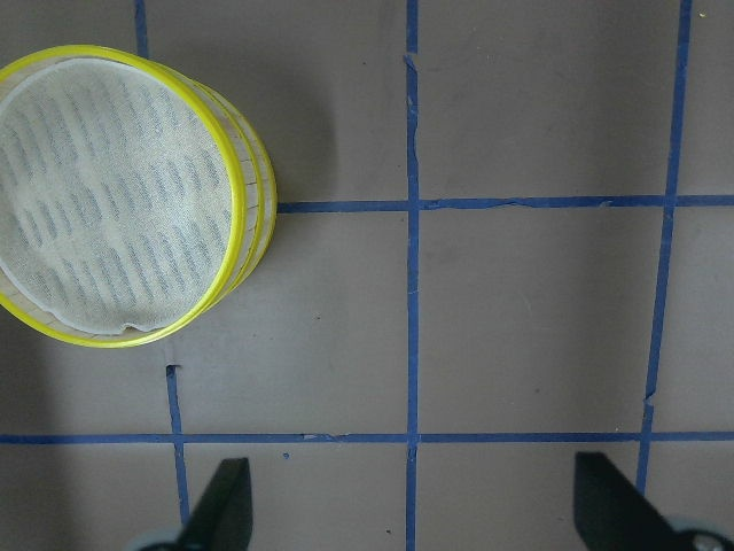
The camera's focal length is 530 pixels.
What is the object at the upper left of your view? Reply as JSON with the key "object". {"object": "round container with a yellow rim"}
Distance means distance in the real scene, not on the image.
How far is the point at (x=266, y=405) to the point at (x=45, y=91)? about 335 millimeters
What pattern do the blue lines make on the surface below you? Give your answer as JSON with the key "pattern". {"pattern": "grid"}
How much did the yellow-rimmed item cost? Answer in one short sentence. I can't tell its price from the photo.
